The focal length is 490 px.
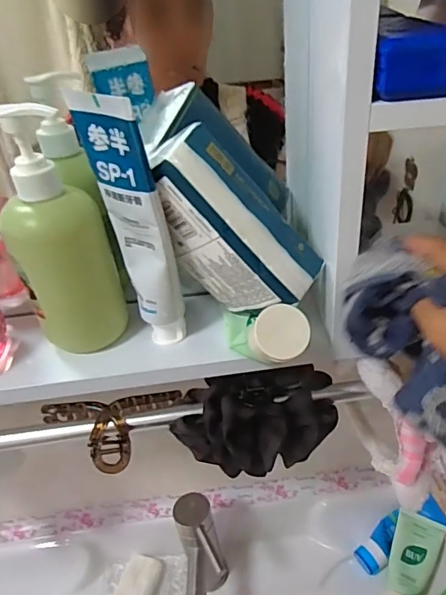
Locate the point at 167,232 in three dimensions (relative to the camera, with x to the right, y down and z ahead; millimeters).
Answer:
(-38, -45, 367)

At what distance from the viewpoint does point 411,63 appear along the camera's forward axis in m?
0.289

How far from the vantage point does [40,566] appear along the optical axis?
67.3 centimetres

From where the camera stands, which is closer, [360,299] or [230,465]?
[360,299]

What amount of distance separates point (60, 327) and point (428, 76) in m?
0.317

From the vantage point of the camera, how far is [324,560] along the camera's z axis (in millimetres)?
658

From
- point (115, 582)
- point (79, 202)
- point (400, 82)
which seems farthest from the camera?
point (115, 582)

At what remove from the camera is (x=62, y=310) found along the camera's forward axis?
0.399 m

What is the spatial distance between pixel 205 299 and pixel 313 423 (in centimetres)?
15.5

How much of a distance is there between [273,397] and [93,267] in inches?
7.38

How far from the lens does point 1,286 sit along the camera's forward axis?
20.25 inches

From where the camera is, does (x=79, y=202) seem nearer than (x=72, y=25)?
Yes

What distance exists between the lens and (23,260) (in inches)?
14.91

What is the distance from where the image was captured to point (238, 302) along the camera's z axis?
15.95 inches

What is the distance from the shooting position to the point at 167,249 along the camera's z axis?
0.375 meters

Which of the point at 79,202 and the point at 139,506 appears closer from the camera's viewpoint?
the point at 79,202

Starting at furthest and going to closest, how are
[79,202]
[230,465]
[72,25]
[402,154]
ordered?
[72,25], [402,154], [230,465], [79,202]

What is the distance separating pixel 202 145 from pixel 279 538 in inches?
23.03

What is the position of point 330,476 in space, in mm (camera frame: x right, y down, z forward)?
(151, 253, 663)

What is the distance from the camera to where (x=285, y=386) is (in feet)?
1.445

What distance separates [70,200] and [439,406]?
0.990 feet

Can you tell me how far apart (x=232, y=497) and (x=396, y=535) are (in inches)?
9.21

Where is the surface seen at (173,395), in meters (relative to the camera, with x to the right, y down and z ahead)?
(-0.046, 0.094, 0.468)
